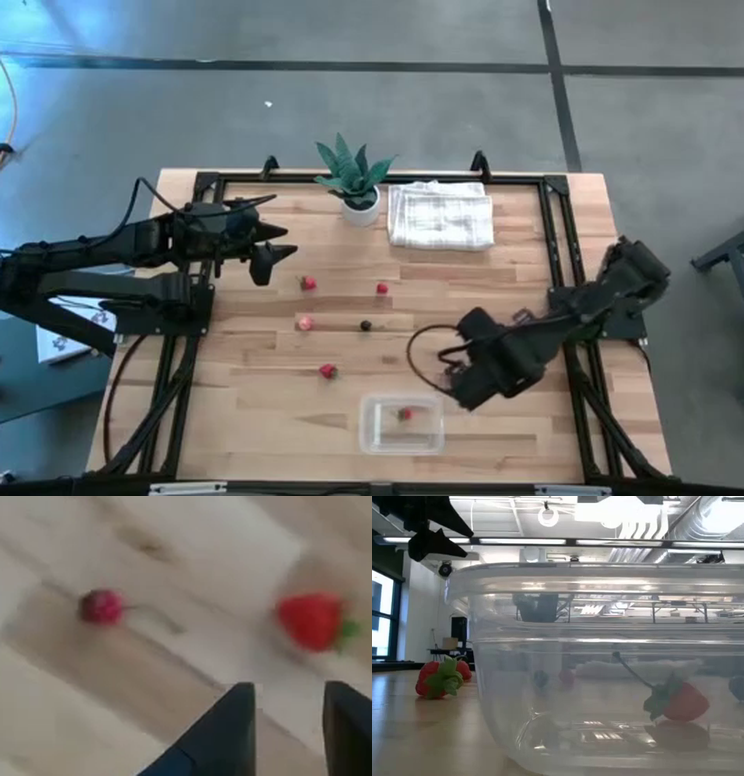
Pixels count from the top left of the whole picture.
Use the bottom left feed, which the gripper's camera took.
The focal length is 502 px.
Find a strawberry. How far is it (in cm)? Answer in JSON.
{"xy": [314, 622], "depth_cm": 25.9}
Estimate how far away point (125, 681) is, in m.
0.267
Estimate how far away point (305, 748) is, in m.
0.292
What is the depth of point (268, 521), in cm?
27.4
